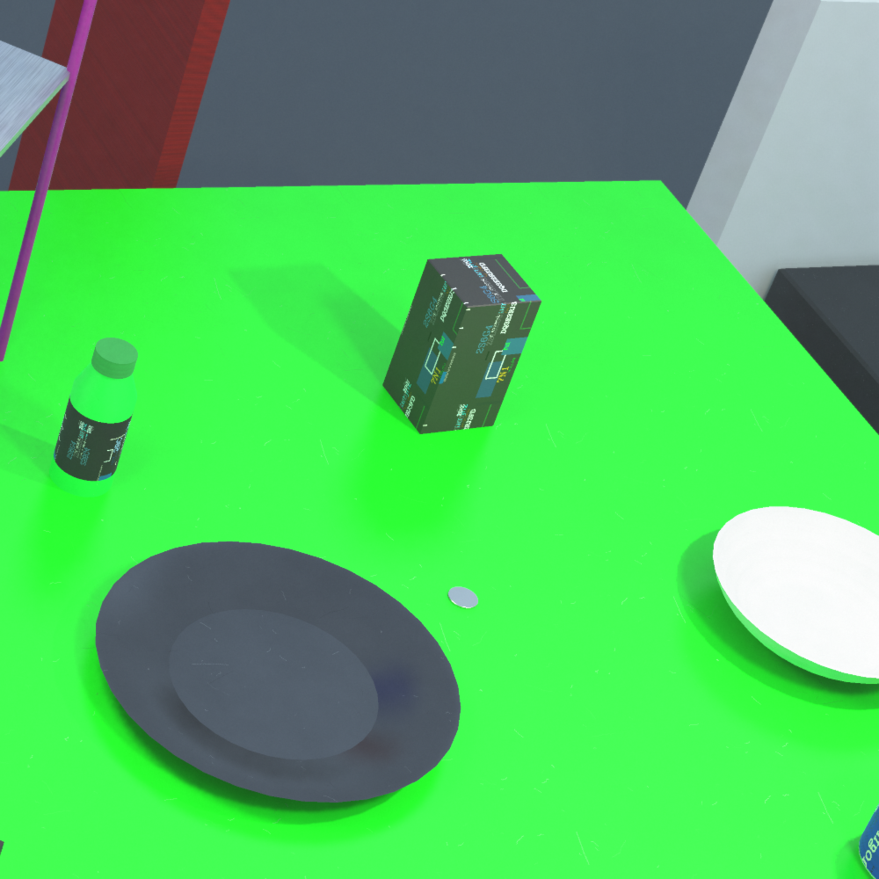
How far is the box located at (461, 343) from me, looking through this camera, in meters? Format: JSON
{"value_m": 2.12}

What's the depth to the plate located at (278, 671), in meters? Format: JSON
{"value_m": 1.90}

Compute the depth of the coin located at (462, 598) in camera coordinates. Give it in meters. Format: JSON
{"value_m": 2.02}

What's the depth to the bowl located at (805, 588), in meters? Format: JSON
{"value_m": 2.15}

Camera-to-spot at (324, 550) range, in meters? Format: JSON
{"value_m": 2.02}

